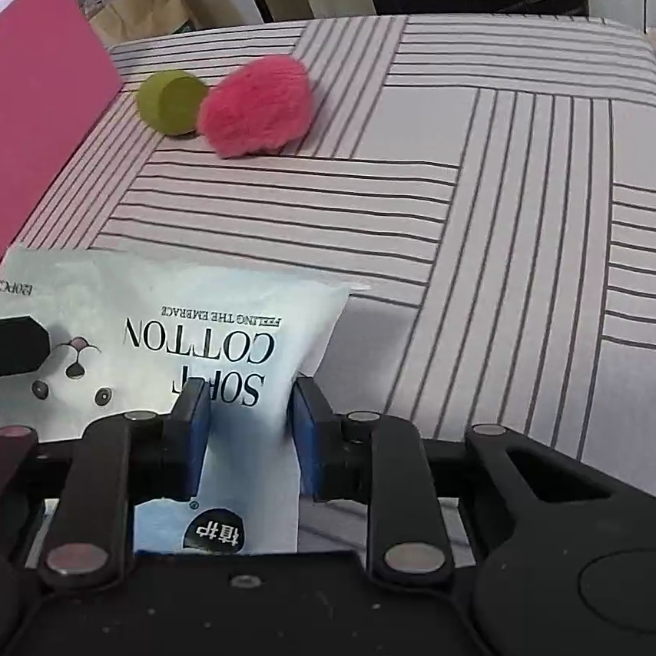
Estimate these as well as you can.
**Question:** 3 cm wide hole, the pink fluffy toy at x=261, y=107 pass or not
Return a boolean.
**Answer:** false

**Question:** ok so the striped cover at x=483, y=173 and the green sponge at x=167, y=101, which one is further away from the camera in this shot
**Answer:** In terms of distance to the camera, between the striped cover at x=483, y=173 and the green sponge at x=167, y=101 the larger belongs to the green sponge.

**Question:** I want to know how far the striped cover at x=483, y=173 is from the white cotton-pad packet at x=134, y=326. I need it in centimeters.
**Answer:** The straight-line distance between the striped cover at x=483, y=173 and the white cotton-pad packet at x=134, y=326 is 16.5 cm.

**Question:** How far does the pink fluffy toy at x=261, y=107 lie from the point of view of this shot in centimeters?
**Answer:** The camera is separated from the pink fluffy toy at x=261, y=107 by 27.4 cm.

